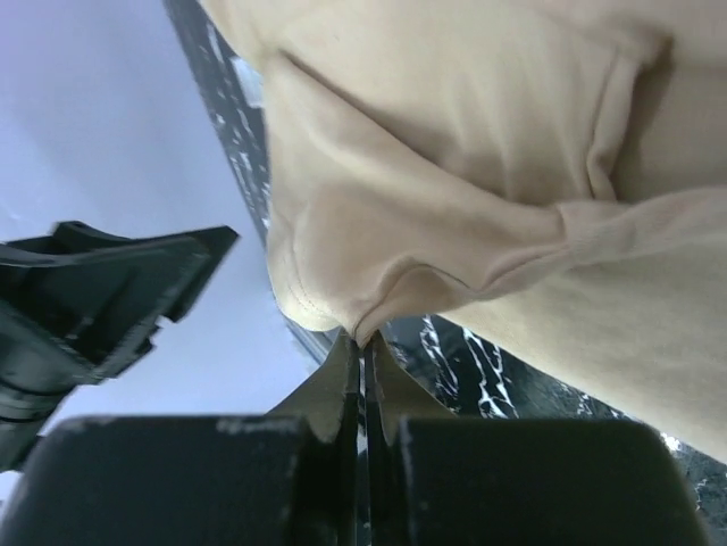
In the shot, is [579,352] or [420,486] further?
[579,352]

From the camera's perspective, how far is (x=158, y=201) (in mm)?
502

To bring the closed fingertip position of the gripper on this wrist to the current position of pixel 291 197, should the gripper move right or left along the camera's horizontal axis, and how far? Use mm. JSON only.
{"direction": "left", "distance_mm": 39}

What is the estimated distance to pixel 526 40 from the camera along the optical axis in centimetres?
10.6

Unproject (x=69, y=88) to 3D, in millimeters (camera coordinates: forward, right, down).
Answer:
(416, -282, -179)

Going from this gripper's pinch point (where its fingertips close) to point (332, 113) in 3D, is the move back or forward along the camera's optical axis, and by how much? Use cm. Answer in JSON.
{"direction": "forward", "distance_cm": 3.8}

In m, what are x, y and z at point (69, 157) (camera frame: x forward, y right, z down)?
(0.440, -0.298, -0.120)

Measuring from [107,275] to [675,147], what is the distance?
0.786 feet

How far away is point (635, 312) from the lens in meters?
0.114

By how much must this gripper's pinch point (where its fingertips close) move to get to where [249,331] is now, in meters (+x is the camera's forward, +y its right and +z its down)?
(0.513, -0.175, 0.060)

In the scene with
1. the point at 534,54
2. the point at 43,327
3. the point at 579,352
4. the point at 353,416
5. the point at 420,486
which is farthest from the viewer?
the point at 43,327

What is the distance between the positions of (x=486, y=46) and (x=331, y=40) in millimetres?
86

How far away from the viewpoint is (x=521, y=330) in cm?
15.2

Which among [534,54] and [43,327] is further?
[43,327]

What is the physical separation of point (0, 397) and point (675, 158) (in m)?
0.325

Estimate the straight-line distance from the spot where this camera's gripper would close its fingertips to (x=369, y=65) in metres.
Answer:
0.100

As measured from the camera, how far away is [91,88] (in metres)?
0.424

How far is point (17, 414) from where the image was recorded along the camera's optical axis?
0.837 feet

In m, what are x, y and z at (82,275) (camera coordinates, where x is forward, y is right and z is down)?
(0.223, -0.145, -0.001)

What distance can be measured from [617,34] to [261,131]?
28.5cm

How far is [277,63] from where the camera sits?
215mm

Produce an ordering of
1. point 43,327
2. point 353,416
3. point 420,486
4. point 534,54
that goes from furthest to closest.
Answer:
point 43,327 > point 534,54 > point 353,416 > point 420,486

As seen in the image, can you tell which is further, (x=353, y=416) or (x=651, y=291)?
(x=651, y=291)

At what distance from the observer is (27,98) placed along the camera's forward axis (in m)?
0.404

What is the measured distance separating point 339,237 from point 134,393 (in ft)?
1.790

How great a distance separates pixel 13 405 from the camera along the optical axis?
0.825 ft

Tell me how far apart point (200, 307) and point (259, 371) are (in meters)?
0.165
